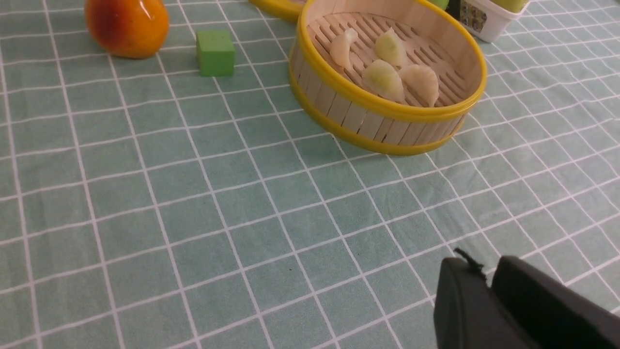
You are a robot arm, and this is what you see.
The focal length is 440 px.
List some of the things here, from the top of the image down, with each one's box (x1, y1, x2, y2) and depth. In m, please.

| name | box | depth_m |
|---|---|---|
| round wooden basket | [289, 0, 487, 155] | 0.444 |
| white plastic basket | [460, 0, 531, 43] | 0.631 |
| orange pumpkin | [84, 0, 170, 59] | 0.431 |
| green object | [196, 31, 235, 77] | 0.459 |

